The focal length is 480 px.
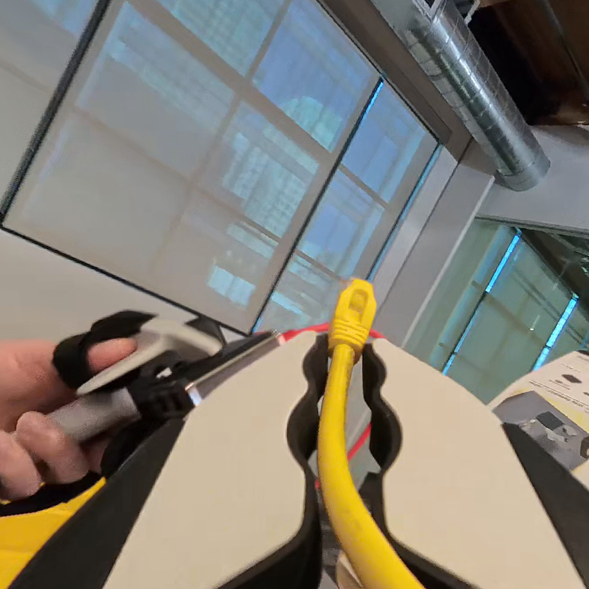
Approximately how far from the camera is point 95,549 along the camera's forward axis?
2.74 inches

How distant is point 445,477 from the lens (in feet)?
0.250

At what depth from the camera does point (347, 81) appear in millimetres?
3434

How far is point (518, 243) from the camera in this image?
4.669 meters

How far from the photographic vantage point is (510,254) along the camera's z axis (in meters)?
4.674

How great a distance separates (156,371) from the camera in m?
0.266

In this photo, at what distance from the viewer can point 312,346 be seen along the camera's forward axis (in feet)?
0.392

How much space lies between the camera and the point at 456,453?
0.081 m

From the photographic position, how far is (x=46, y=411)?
28.8cm
